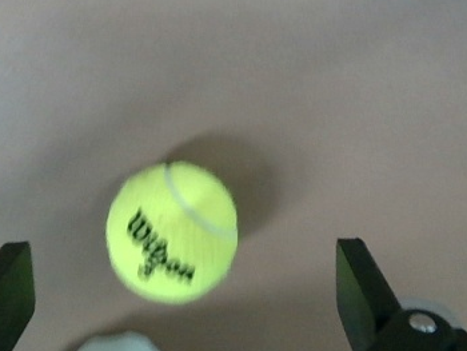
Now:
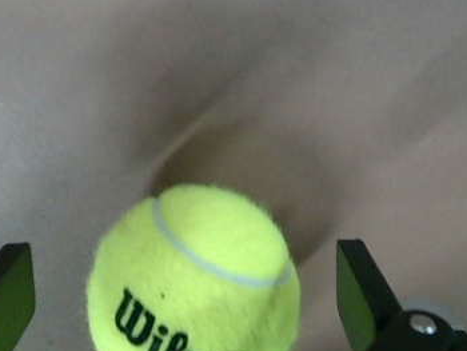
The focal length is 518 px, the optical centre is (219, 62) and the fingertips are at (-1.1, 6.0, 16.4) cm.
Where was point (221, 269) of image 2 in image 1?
[195, 212]
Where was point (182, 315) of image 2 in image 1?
[168, 229]
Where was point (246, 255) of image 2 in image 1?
[212, 210]
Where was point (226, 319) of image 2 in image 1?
[191, 240]
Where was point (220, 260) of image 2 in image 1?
[196, 208]
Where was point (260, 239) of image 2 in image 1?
[222, 205]
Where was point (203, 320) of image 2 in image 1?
[179, 236]
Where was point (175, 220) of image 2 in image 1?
[176, 179]
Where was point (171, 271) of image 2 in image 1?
[168, 205]
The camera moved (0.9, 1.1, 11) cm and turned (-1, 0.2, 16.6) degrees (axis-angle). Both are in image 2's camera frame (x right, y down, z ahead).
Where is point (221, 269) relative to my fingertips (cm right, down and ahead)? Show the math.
Same point in image 1: (195, 212)
Lens distortion: small
Corrected for the turn = (195, 212) rotated by (1, -0.2, -16.6) degrees = (236, 203)
Disparity in y = 203 − 269 = -66 px
Pixels from centre = 203 − 62 = 141 px
Depth = (focal length × move down − pixels from centre × move ahead) / disparity = (518 × 1.1 − 141 × 11) / (-66) = (569.8 − 1551) / (-66) = -981.2 / (-66) = 14.9 cm
Right of the camera = (x − centre x) × depth / focal length = (221 − 219) × 14.9 / 518 = 0.1 cm
Down from the camera = (y − centre y) × depth / focal length = (269 − 62) × 14.9 / 518 = 6.0 cm
Offset = (right, down, depth) − fingertips = (0.1, 6.0, 14.9) − (-1.1, 6.0, 16.4) = (1.2, 0.0, -1.5) cm
Between the fingers? yes
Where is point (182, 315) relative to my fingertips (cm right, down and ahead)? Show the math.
Same point in image 1: (168, 229)
Lens distortion: small
Corrected for the turn = (168, 229) rotated by (1, -0.2, -16.6) degrees = (215, 227)
Disparity in y = 227 − 315 = -88 px
Pixels from centre = 227 − 62 = 165 px
Depth = (focal length × move down − pixels from centre × move ahead) / disparity = (518 × 1.1 − 165 × 11) / (-88) = (569.8 − 1815) / (-88) = -1245.2 / (-88) = 14.2 cm
Right of the camera = (x − centre x) × depth / focal length = (182 − 219) × 14.2 / 518 = -1.0 cm
Down from the camera = (y − centre y) × depth / focal length = (315 − 62) × 14.2 / 518 = 6.9 cm
Offset = (right, down, depth) − fingertips = (-1.0, 6.9, 14.2) − (-1.1, 6.0, 16.4) = (0.1, 0.9, -2.2) cm
Between the fingers? yes
